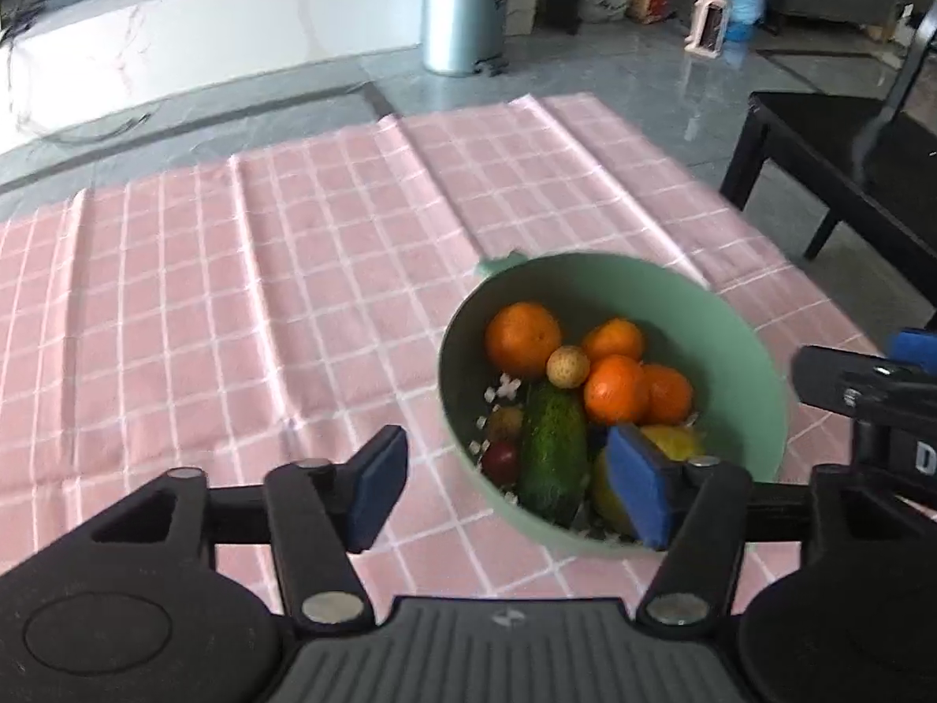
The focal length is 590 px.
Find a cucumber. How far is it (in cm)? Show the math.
Pixel: (554, 426)
Edge pixels: (519, 451), (587, 456)
Apparent size = sqrt((587 - 519)^2 + (456 - 451)^2) = 68 px
Real size ≈ 3.5 cm
Distance = focal length * real size / apparent size = 590 * 3.5 / 68 = 30.4 cm
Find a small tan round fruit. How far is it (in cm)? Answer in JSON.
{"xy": [567, 366], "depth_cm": 33.1}
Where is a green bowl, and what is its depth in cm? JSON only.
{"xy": [694, 334], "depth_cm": 38.0}
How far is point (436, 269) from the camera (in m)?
0.470
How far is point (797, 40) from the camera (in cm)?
245.4
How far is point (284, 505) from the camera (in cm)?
8.3
